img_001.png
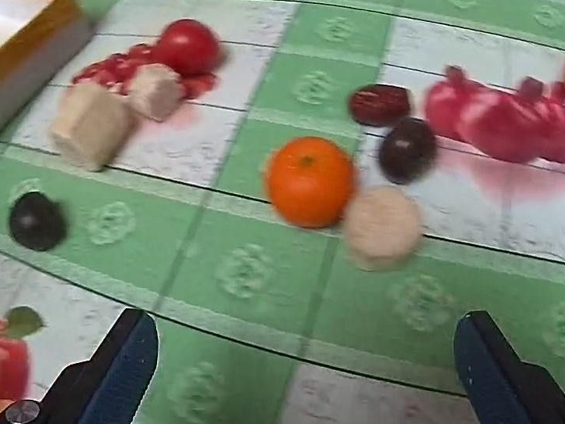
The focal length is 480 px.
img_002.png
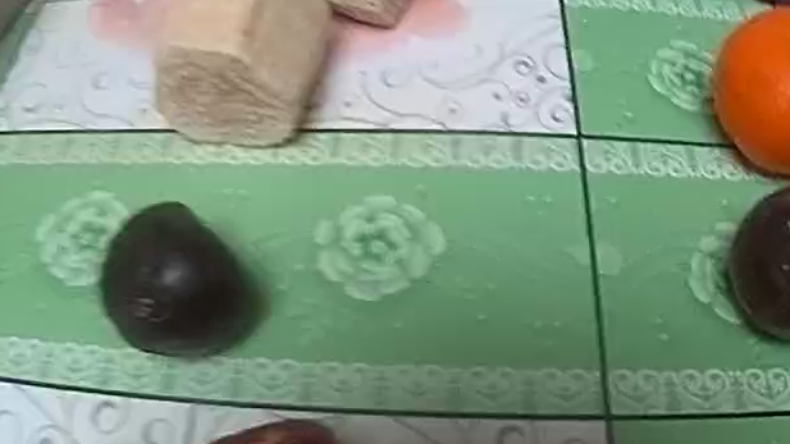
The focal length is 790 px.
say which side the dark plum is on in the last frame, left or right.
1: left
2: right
1

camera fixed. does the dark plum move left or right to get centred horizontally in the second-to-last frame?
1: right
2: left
2

